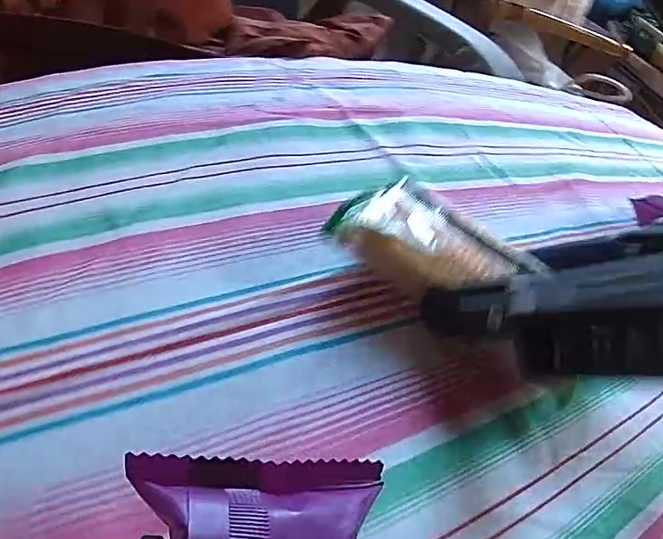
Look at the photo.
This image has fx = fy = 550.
**If you measured from the camera, would the point at column 16, row 15 or the point at column 258, row 489 be closer?**
the point at column 258, row 489

**What's the 3D distance the point at column 230, row 286 to the purple snack packet at column 260, row 507?**
approx. 101 mm

**What distance is the point at column 610, row 211 from the camera at?**
approx. 338 mm

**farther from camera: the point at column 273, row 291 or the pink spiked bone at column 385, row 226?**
not in the image

